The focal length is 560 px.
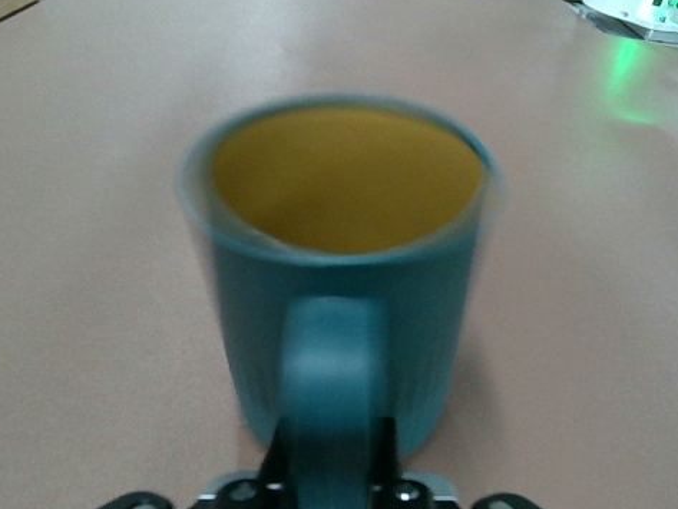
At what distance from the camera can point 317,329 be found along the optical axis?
0.122 meters

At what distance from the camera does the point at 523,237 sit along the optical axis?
0.992 ft

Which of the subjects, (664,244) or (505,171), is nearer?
(664,244)

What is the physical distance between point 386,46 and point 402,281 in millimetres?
468

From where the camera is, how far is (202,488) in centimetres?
17.2

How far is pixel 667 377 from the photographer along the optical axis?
229mm

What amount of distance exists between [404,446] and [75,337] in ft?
0.419

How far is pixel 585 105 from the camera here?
1.597 ft

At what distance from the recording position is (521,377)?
22.1cm

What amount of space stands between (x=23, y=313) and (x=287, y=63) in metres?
0.321

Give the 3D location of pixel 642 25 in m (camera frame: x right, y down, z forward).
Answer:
(0.426, -0.322, 0.742)

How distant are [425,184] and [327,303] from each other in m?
0.065

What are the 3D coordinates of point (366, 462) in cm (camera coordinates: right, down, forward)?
(0.6, 4.6, 12.4)

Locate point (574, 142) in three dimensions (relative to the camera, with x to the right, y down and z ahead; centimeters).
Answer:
(18.1, -8.6, 41.5)

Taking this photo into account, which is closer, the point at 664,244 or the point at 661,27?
the point at 664,244

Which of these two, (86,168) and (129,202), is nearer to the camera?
(129,202)

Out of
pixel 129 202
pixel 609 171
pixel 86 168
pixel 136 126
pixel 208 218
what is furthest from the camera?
pixel 609 171

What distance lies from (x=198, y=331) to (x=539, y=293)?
0.159 m

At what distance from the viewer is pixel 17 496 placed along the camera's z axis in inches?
6.50

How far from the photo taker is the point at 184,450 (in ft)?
0.595

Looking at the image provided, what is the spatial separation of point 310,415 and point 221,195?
0.073 metres

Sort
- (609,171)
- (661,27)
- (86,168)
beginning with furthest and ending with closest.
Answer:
(661,27) → (609,171) → (86,168)

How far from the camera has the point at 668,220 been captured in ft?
1.107
